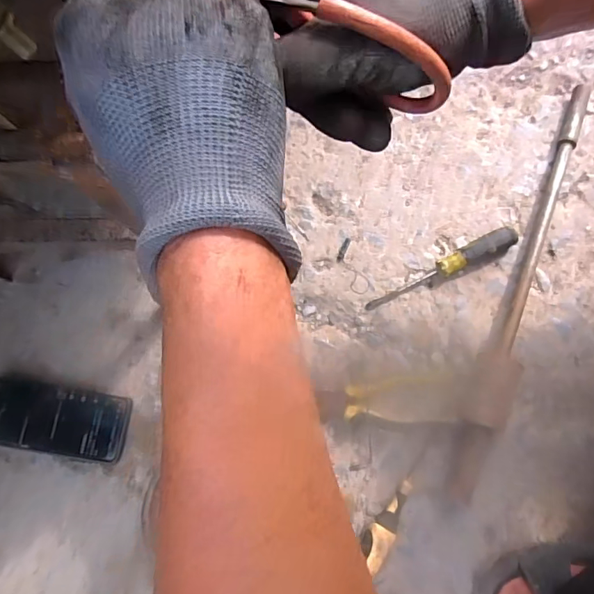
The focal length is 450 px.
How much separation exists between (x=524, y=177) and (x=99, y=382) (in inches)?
23.05

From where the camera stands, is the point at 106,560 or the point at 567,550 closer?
the point at 567,550

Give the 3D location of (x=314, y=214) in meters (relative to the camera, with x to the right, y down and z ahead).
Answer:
(0.026, -0.104, 0.586)

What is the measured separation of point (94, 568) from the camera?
51.6 cm

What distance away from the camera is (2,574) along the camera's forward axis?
0.53 meters

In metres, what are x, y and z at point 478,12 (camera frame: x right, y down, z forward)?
(0.082, -0.128, 0.202)

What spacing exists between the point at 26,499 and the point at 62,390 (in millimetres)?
127

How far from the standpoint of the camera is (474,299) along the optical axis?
1.764 feet

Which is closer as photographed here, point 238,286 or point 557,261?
point 238,286

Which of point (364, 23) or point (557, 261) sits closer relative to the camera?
point (364, 23)

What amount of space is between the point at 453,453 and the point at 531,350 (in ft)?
0.50

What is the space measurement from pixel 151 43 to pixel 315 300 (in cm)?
42.7

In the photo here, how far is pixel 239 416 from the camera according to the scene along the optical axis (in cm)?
13.4

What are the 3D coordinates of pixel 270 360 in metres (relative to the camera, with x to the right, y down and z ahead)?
(-0.008, 0.020, 0.144)

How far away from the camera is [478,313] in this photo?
0.53 m

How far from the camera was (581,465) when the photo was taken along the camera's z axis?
1.564 ft

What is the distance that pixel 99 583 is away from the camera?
51.0 centimetres

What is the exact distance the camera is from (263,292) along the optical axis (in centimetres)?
14.9

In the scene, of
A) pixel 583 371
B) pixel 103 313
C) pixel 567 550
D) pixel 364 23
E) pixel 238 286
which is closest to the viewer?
pixel 238 286

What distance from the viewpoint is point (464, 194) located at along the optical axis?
569mm

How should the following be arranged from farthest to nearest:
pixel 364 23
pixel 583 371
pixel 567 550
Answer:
pixel 583 371 → pixel 567 550 → pixel 364 23

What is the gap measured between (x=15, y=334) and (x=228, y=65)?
57.2cm

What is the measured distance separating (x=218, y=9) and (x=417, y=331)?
441mm
